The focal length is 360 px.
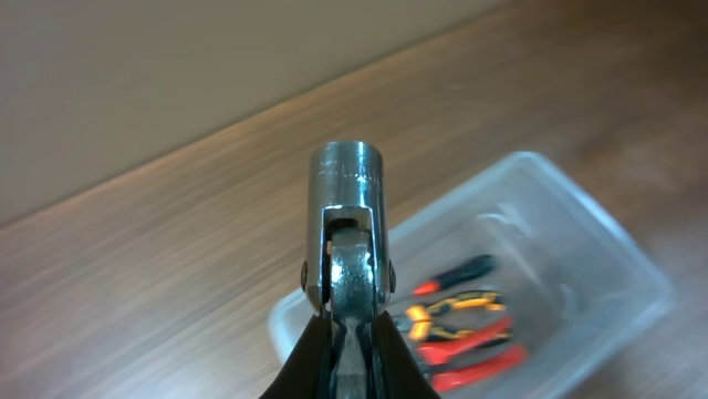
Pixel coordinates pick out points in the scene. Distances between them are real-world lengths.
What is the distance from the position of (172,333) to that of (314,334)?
406mm

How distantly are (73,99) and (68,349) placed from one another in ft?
0.925

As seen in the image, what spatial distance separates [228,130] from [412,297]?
34.9 cm

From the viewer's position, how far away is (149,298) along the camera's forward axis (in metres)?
0.426

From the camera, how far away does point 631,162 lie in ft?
1.545

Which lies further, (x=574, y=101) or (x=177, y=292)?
(x=574, y=101)

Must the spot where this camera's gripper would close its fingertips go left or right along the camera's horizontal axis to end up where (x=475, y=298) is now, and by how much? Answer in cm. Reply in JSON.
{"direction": "right", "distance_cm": 13.1}

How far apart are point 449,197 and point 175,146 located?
0.390m

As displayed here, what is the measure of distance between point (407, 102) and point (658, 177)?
343mm

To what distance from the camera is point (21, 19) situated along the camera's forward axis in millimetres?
313

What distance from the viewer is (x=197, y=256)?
44.5cm

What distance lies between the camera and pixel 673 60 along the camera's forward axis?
0.541 metres

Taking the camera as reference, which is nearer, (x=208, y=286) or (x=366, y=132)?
(x=208, y=286)

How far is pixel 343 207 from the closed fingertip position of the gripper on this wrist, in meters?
0.035

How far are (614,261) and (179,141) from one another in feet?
1.784

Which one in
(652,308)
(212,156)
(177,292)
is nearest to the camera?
(652,308)

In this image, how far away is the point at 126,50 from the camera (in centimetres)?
37.6

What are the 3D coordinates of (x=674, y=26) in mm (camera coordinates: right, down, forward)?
(512, -279, 570)

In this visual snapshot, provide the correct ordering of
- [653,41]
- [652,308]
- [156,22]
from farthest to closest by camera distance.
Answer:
[653,41] → [156,22] → [652,308]

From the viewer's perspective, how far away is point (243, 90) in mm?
494

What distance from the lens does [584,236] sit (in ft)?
1.175

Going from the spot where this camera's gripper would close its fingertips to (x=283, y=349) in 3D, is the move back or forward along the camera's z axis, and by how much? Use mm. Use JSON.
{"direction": "forward", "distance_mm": 211}

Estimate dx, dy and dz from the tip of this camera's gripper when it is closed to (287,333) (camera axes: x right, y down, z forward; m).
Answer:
(-0.058, 0.082, 0.219)

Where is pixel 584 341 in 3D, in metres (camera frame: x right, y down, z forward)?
(0.247, 0.151, 0.382)

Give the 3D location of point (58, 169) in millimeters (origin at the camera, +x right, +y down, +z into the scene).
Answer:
(-376, -40, 450)

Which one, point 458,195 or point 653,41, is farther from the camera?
point 653,41

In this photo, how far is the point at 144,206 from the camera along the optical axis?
47.8cm
